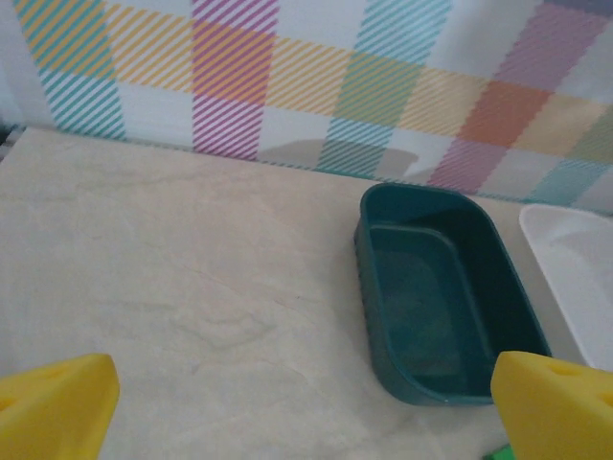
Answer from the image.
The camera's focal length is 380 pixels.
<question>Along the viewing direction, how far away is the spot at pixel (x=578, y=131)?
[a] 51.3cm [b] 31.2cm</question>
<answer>a</answer>
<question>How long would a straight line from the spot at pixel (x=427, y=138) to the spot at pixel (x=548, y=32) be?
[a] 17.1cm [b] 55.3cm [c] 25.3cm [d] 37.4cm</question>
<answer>a</answer>
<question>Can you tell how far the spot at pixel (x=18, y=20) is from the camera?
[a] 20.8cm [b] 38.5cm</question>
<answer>b</answer>
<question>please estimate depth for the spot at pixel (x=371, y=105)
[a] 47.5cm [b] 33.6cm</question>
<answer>a</answer>
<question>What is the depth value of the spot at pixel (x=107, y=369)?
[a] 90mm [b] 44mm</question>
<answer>a</answer>
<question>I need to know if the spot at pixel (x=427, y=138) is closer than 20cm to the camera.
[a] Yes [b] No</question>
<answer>b</answer>
